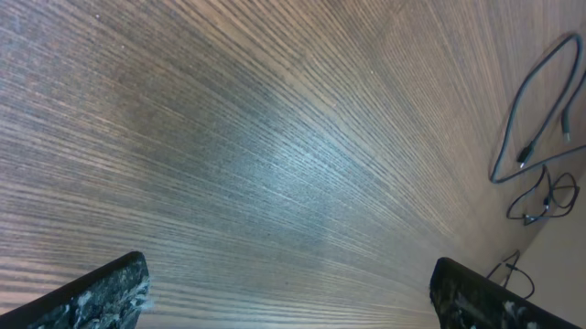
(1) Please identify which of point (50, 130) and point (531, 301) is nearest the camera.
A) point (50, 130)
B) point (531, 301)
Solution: A) point (50, 130)
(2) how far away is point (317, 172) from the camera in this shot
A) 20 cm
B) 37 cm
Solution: A) 20 cm
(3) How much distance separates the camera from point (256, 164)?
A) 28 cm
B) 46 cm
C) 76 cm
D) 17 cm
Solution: D) 17 cm
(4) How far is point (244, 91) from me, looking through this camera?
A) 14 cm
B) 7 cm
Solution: A) 14 cm
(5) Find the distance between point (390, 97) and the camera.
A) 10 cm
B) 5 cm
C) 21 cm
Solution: C) 21 cm
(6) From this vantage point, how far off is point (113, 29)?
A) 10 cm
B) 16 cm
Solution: A) 10 cm
